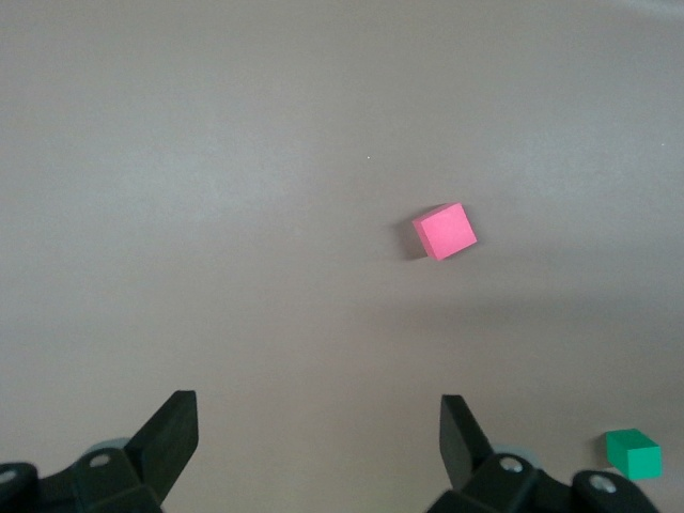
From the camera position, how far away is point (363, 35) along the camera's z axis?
0.579m

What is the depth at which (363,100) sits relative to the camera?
0.591 m

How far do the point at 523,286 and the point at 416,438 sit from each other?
0.291 meters

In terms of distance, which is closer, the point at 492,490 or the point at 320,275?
the point at 492,490

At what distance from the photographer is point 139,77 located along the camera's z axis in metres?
0.582

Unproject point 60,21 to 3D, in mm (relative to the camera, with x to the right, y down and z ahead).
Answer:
(-396, -332, 572)

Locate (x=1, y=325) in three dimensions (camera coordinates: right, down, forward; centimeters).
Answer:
(-52.2, 9.7, 62.4)

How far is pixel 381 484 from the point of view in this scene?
66.4 cm

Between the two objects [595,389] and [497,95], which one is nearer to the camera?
[497,95]

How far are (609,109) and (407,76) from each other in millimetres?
298

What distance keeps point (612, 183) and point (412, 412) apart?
0.459m

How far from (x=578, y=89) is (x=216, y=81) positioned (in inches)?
20.44

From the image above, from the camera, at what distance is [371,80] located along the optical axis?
1.927ft

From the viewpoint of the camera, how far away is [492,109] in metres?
0.594

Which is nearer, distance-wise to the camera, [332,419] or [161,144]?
[161,144]

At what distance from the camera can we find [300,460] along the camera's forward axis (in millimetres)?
657

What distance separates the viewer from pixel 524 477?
0.100 meters
